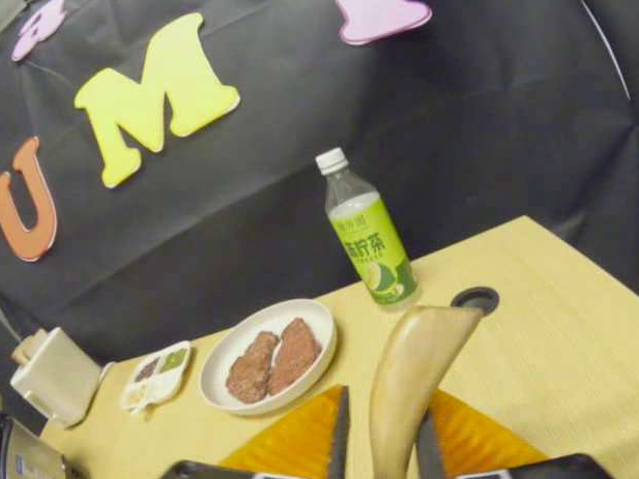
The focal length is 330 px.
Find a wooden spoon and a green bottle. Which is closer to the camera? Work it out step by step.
Wooden spoon: pixel (404, 414), depth ≈ 10.0 cm
Green bottle: pixel (368, 232), depth ≈ 36.2 cm
Depths: 10.0 < 36.2
Answer: wooden spoon
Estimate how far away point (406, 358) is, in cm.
10.2
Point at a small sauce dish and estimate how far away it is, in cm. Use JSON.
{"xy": [155, 376], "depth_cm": 45.3}
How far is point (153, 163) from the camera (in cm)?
52.3
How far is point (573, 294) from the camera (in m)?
0.303
